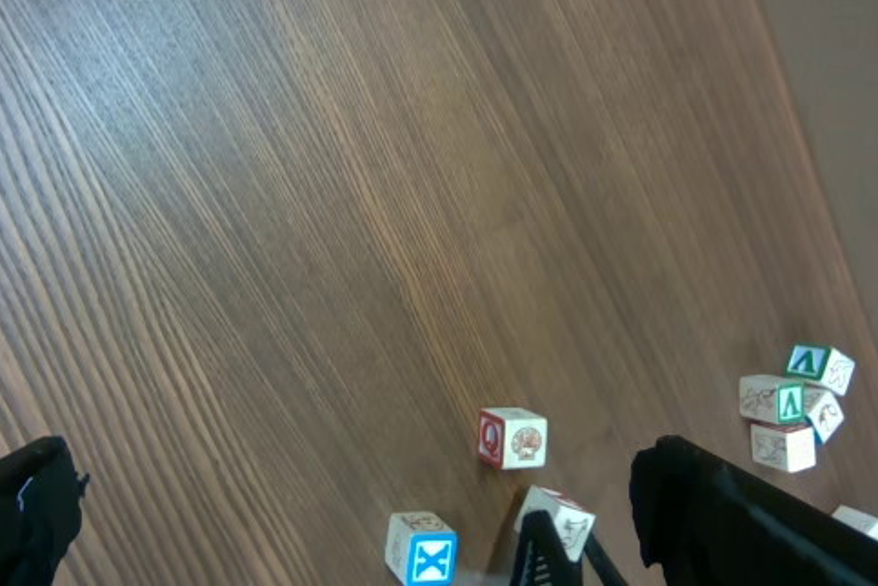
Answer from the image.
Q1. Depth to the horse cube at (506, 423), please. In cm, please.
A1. 35.0 centimeters

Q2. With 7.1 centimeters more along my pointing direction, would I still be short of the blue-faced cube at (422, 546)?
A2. Yes

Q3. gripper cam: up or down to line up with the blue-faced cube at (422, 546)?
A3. Down

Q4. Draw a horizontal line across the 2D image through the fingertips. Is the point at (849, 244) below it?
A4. No

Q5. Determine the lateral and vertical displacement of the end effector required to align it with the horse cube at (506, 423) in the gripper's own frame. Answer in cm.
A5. 8.5 centimeters to the right; 16.9 centimeters down

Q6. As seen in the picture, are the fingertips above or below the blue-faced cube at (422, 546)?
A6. Above

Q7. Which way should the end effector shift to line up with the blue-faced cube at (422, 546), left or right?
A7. Right

